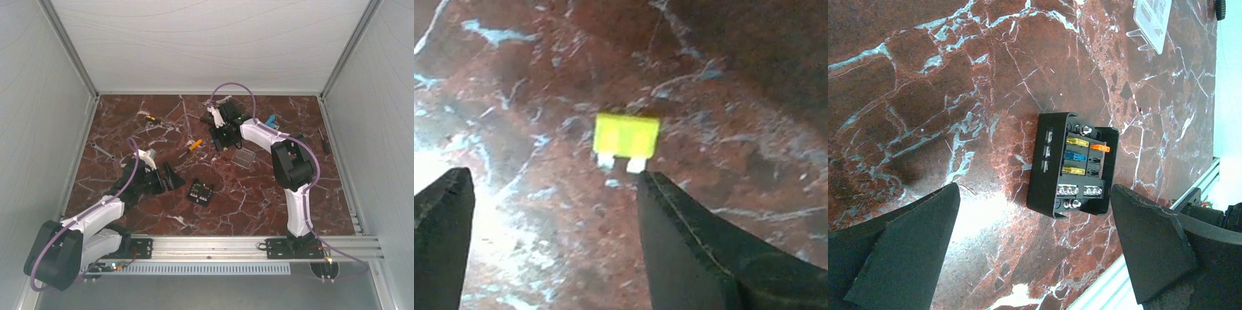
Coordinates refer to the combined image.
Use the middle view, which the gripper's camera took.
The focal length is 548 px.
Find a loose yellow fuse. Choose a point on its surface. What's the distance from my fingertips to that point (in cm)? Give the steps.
Where the fingertips would meet: pixel (537, 178), depth ≈ 14.9 cm
Loose yellow fuse: pixel (626, 138), depth ≈ 16.7 cm
Ahead = object depth - fingertip depth = 16.7 - 14.9 = 1.8 cm
Right of the fingertips ≈ 2.6 cm
Down from the fingertips ≈ -1.0 cm
Total distance = sqrt(ahead^2 + right^2 + down^2) = sqrt(1.8^2 + 2.6^2 + (-1.0)^2) = 3.3 cm
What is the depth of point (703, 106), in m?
0.16
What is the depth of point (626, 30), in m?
0.16
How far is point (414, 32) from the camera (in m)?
0.17
